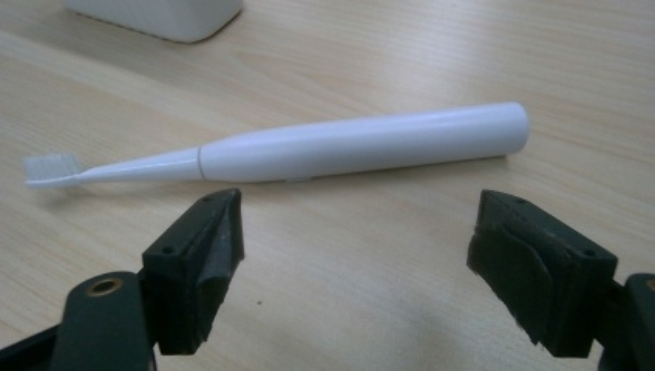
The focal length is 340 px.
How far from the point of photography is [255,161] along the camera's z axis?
0.151 metres

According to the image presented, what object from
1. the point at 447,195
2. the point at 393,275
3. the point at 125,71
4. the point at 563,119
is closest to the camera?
the point at 393,275

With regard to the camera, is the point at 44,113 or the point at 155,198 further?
the point at 44,113

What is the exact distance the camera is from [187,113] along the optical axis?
0.192 m

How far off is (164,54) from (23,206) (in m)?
0.123

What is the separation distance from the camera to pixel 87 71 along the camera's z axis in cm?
21.7

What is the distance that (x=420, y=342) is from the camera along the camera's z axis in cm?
12.0

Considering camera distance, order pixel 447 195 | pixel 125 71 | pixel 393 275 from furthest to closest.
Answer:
pixel 125 71
pixel 447 195
pixel 393 275

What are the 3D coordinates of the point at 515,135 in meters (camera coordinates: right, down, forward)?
(0.087, -0.023, 0.154)

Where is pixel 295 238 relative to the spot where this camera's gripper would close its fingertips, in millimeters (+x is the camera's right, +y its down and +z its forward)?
(-22, 17, 33)

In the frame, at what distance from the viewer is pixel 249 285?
0.134m

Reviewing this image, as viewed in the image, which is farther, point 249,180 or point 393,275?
point 249,180

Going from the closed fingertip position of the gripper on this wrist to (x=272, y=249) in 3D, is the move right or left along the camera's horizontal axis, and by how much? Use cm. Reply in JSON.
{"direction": "left", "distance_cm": 3.2}

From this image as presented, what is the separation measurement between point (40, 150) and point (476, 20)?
284 millimetres

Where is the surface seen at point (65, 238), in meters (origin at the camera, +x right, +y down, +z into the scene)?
(-0.116, 0.024, 0.148)

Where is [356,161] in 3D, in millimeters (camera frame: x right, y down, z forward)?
(13, -11, 153)

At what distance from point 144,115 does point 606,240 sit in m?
0.237

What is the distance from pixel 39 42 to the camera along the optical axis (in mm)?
238

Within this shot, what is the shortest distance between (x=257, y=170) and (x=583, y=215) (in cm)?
14.7

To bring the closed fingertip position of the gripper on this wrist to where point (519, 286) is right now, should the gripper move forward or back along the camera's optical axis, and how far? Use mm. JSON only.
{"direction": "back", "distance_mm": 35}

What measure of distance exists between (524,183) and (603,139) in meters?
0.056

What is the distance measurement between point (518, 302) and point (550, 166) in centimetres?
11.4

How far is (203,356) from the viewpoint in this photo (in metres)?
0.120

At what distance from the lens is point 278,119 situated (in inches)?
7.36

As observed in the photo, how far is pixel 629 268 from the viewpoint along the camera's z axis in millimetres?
134

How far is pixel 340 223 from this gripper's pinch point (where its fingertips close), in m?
0.038

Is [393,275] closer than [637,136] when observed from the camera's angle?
Yes
